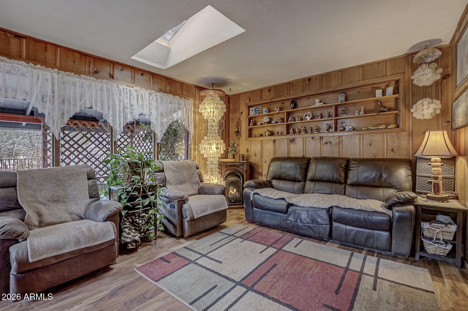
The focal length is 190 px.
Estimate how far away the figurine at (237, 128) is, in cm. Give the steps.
Edges: (238, 119), (237, 134)
Physical span ≈ 34.4 cm
Apparent span = sqrt((238 - 237)^2 + (134 - 119)^2) = 15 px
Depth = focal length * physical span / apparent span = 190 * 34.4 / 15 = 435.7 cm
